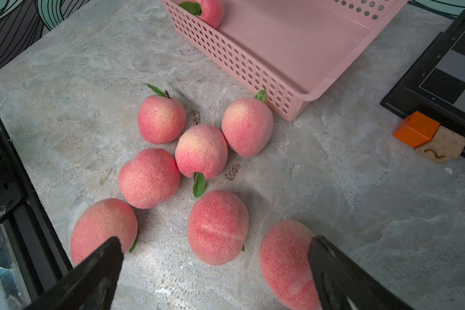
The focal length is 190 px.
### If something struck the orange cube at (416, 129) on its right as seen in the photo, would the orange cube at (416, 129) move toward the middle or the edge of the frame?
The middle

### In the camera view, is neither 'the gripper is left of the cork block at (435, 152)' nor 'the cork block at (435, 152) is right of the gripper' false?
Yes

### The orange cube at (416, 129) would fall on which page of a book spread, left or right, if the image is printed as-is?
Right

